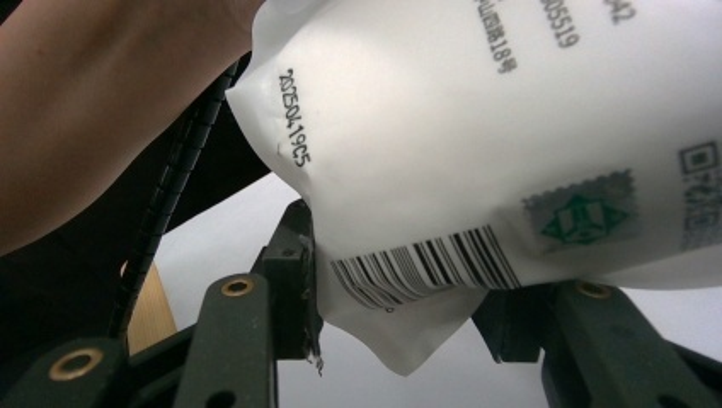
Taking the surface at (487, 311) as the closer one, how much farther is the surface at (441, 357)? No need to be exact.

9 centimetres.

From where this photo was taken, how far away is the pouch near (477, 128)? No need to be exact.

6 centimetres.

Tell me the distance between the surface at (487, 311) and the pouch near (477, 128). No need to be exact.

5 centimetres.

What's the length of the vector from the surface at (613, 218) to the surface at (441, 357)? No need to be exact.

12 centimetres.

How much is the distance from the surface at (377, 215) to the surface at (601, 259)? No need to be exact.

4 centimetres.

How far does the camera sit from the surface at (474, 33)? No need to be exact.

6 centimetres.

